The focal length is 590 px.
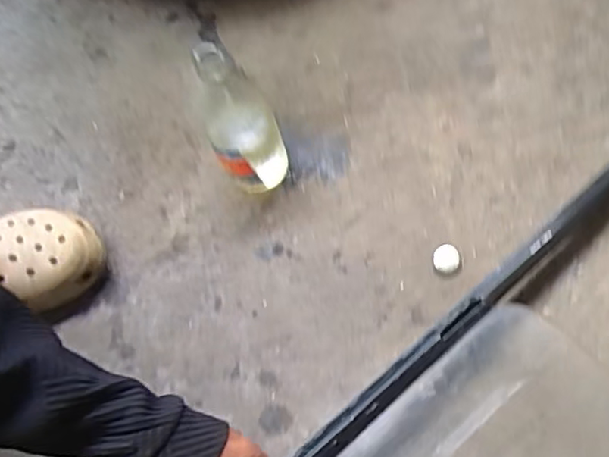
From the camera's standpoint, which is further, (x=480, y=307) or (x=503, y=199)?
(x=503, y=199)

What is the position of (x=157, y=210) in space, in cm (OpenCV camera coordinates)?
(-15.5, -1.7, 69.6)

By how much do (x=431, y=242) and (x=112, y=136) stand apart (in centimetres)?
38.7

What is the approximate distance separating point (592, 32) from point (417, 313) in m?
0.410

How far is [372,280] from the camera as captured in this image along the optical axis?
1.991ft

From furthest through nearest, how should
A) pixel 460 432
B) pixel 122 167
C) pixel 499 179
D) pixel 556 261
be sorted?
pixel 122 167 → pixel 499 179 → pixel 556 261 → pixel 460 432

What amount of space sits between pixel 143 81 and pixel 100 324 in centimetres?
30.5

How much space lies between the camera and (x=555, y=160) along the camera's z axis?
634 mm

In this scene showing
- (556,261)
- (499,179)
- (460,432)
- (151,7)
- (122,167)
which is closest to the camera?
(460,432)

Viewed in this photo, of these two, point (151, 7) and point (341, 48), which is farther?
point (151, 7)

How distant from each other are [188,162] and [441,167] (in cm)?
28.5

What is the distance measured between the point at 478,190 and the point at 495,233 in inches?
2.15

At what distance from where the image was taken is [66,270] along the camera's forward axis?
62.8cm

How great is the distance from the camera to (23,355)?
1.327 feet

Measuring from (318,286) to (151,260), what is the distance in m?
0.184

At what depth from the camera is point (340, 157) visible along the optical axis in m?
0.681

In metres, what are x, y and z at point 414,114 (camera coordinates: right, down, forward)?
(0.129, -0.130, 0.685)

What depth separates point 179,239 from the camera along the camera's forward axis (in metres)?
0.675

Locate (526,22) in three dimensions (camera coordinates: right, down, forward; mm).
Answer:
(270, -249, 708)

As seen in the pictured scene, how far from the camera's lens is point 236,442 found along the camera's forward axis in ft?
1.493

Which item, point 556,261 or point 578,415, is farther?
point 556,261

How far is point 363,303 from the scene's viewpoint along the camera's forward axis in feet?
1.955

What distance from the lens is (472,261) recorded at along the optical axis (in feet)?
1.959
